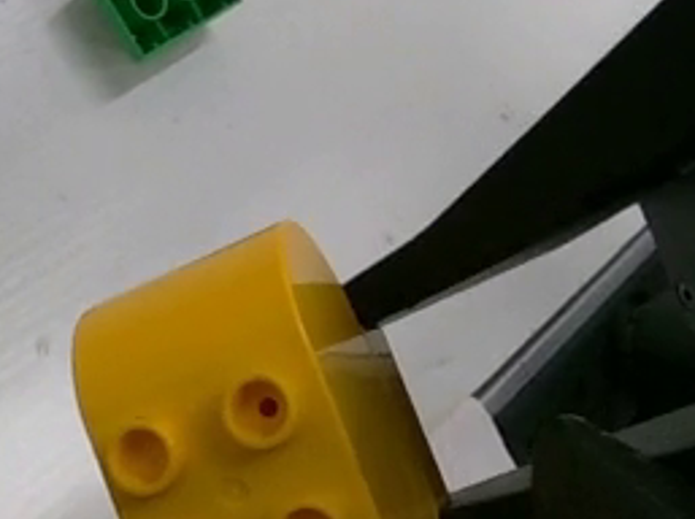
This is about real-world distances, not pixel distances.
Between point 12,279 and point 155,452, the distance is 210 millimeters.
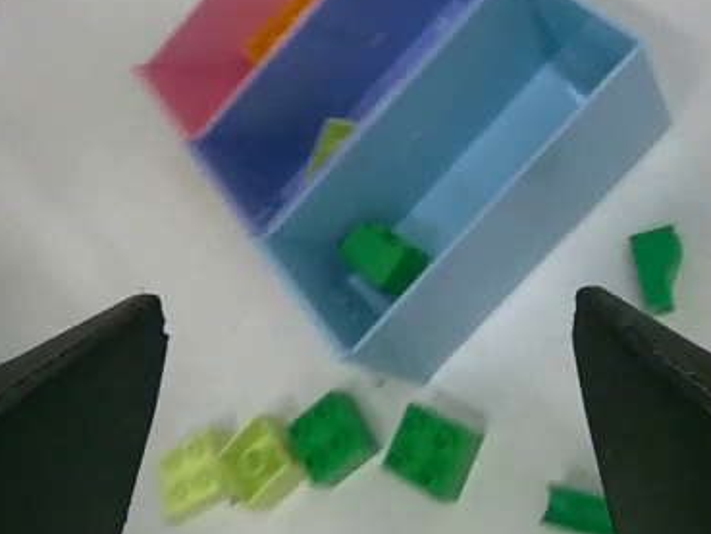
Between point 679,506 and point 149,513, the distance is 373 millimeters.
